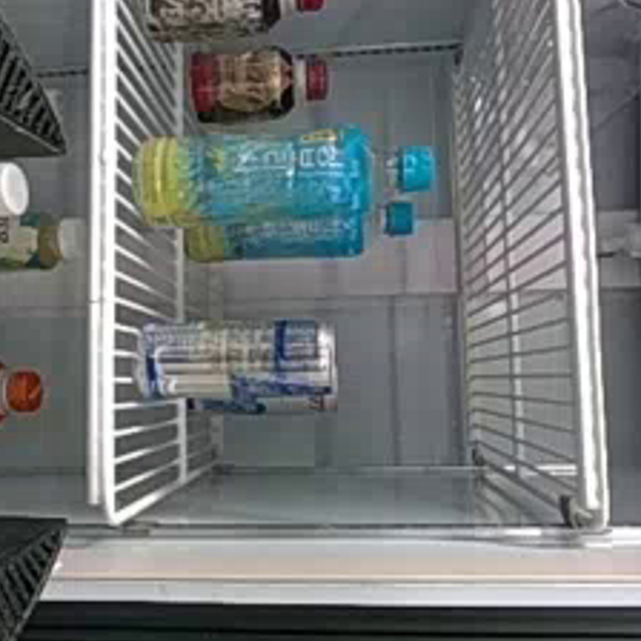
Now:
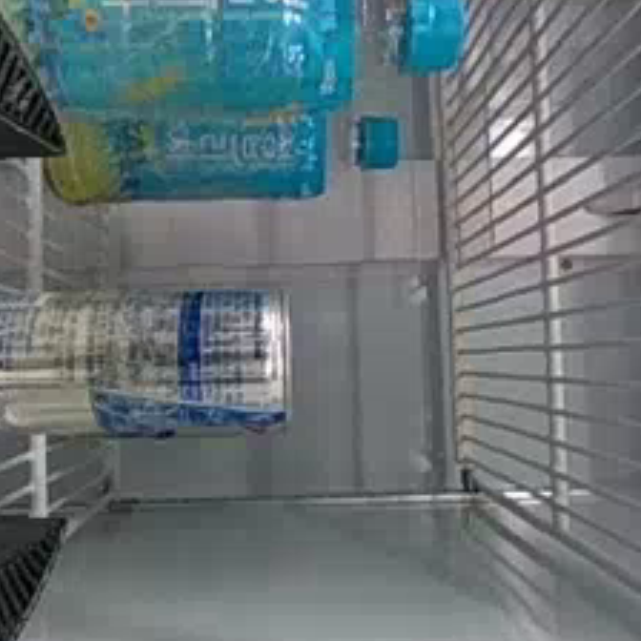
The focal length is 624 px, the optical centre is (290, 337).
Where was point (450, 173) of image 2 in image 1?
[463, 229]
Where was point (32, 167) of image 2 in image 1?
[179, 243]
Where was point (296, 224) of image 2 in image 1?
[349, 270]
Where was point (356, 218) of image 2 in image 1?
[394, 263]
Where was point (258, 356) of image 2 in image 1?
[316, 356]
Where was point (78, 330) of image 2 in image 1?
[222, 342]
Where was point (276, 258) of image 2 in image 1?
[335, 293]
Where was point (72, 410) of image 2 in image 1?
[217, 385]
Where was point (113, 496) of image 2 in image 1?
[218, 461]
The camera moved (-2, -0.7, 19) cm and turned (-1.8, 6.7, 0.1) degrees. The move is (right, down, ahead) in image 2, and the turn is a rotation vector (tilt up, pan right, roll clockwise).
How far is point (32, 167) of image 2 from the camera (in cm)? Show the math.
Same point in image 1: (179, 243)
Lens distortion: small
Corrected for the turn = (179, 243) rotated by (1.8, -6.7, -0.1) degrees = (101, 220)
Shift in x = 101 - 32 = 69 px
Pixels from centre = 101 - 290 = -189 px
Depth = (focal length * move right - pixels from centre * move ahead) / shift = (624 * (-2) - (-189) * 19) / 69 = (-1248 - (-3591)) / 69 = 2343 / 69 = 34.0 cm
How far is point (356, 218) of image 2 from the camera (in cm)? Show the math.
Same point in image 1: (394, 263)
Lens distortion: small
Corrected for the turn = (394, 263) rotated by (1.8, -6.7, -0.1) degrees = (320, 244)
Shift in x = 320 - 356 = -36 px
Pixels from centre = 320 - 290 = 30 px
Depth = (focal length * move right - pixels from centre * move ahead) / shift = (624 * (-2) - 30 * 19) / (-36) = (-1248 - 570) / (-36) = -1818 / (-36) = 50.5 cm
